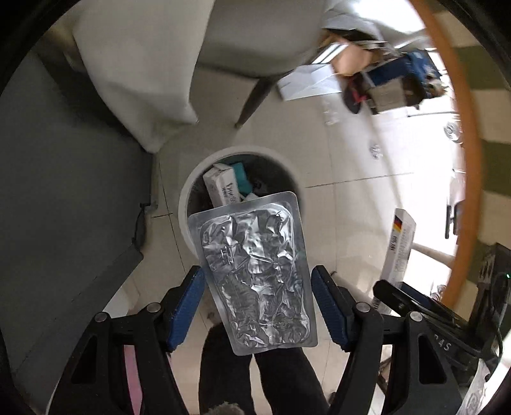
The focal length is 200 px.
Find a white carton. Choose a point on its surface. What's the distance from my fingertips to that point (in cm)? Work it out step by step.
Where the fingertips would meet: at (256, 266), depth ≈ 13.1 cm
White carton: at (220, 183), depth ≈ 34.8 cm
Ahead = object depth - fingertip depth = 34.8 - 13.1 = 21.7 cm
Right of the fingertips ≈ -6.4 cm
Down from the fingertips ≈ -9.2 cm
Straight-line distance = sqrt(ahead^2 + right^2 + down^2) = sqrt(21.7^2 + (-6.4)^2 + (-9.2)^2) = 24.4 cm
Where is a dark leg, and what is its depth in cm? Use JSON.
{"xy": [224, 381], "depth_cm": 33.2}
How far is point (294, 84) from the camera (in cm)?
55.7
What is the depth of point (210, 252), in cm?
11.2
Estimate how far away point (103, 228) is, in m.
0.293
